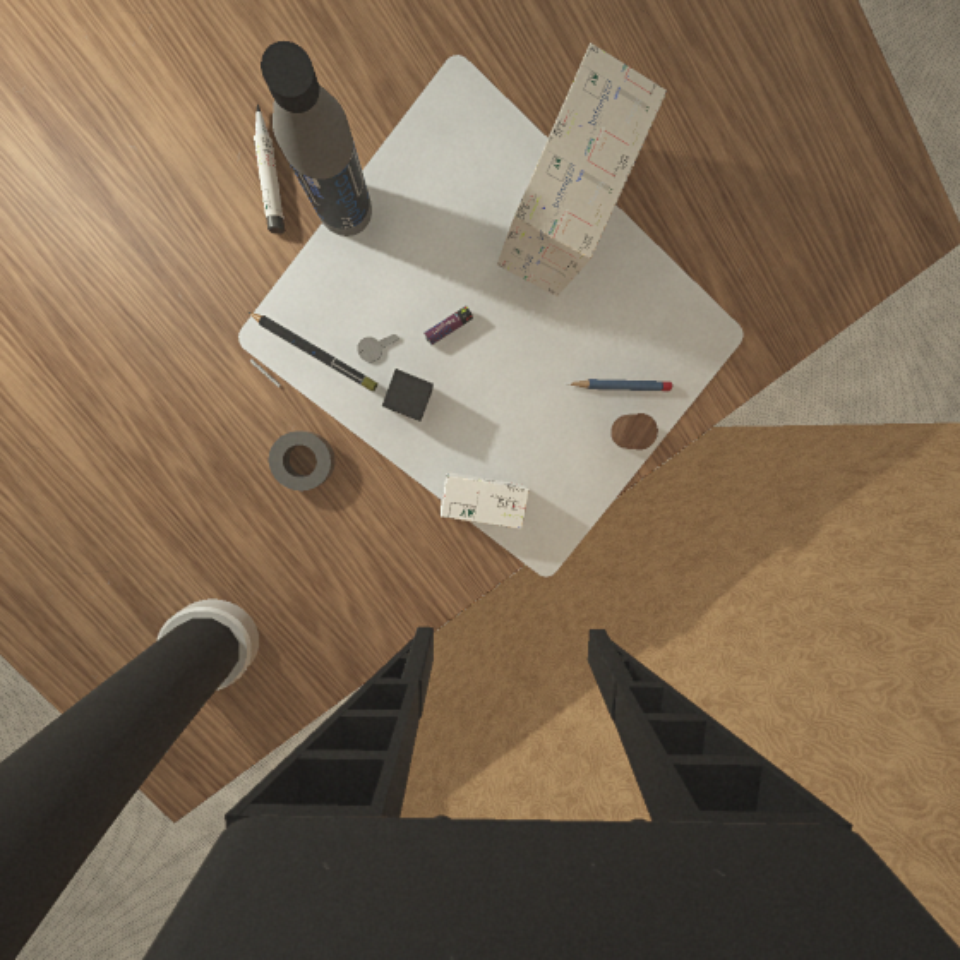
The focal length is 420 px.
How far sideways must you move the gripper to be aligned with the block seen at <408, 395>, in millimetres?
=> left 81 millimetres
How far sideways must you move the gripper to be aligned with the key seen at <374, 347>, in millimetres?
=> left 119 millimetres
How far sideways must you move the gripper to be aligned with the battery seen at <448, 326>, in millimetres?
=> left 46 millimetres
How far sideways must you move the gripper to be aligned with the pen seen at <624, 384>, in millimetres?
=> right 137 millimetres
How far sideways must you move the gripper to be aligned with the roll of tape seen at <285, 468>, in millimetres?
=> left 204 millimetres
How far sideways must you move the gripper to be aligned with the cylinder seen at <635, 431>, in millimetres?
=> right 142 millimetres
